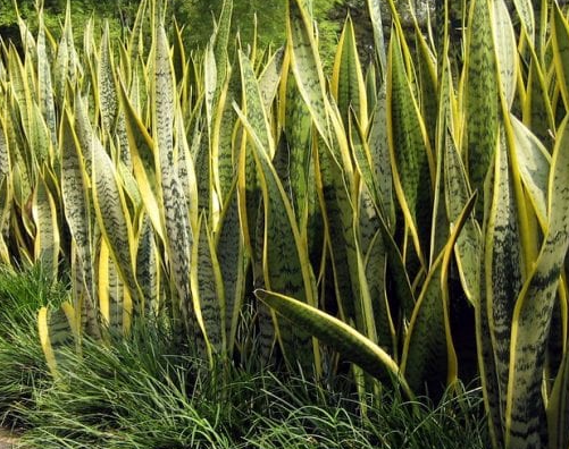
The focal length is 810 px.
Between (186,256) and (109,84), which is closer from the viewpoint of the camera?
(186,256)

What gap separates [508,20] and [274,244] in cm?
58

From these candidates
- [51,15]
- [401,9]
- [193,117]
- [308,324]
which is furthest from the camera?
[401,9]

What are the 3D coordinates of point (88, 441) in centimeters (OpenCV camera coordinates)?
(-38, 41, 155)

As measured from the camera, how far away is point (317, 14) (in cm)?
1876

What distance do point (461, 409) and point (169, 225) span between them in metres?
0.67

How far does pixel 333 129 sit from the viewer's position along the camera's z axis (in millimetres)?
1374

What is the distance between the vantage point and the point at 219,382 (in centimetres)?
149

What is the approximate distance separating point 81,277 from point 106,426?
451 mm

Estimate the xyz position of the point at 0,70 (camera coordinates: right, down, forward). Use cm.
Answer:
(-139, -75, 386)

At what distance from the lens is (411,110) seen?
1.40 meters

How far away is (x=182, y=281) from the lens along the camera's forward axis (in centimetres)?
160

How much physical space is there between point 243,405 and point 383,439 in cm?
38

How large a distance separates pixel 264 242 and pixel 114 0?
17631mm

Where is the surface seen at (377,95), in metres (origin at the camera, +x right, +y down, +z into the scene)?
(0.18, -0.25, 1.54)

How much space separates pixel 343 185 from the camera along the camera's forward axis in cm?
126

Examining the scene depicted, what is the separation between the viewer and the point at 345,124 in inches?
68.3

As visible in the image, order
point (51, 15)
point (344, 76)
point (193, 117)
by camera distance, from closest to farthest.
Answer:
1. point (344, 76)
2. point (193, 117)
3. point (51, 15)

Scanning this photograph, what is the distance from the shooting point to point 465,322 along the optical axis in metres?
1.27

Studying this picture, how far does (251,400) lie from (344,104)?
0.67 meters

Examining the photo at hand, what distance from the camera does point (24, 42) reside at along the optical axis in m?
2.95

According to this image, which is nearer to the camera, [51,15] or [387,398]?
[387,398]

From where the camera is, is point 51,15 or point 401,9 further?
point 401,9
